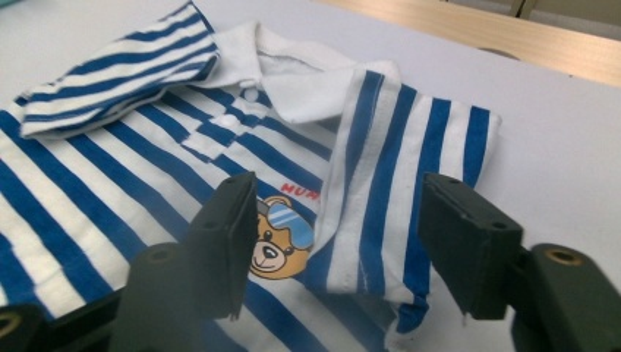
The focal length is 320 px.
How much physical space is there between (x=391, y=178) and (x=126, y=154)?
0.136 metres

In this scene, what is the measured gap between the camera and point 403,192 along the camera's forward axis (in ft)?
0.445

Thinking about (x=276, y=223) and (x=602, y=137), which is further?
(x=602, y=137)

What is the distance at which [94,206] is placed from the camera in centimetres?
14.9

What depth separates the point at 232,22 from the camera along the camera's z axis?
25.5 cm

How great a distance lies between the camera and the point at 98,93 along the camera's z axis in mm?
191

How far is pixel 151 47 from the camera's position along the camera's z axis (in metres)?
0.212

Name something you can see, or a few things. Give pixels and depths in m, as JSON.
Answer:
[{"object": "white collar", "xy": [293, 77], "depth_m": 0.174}]

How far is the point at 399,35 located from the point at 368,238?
0.167m

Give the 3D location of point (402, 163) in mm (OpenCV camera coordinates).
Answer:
(42, -5, 145)

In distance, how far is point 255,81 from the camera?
18.2cm

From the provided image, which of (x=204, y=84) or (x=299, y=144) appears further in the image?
(x=204, y=84)

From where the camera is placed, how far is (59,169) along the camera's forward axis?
0.164m

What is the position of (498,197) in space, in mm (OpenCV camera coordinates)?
(84, 10, 141)

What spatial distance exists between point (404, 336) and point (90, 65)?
23.3 cm

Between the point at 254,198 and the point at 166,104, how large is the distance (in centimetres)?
12.1

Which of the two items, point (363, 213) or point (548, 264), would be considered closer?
point (548, 264)

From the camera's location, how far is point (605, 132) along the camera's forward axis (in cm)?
16.1
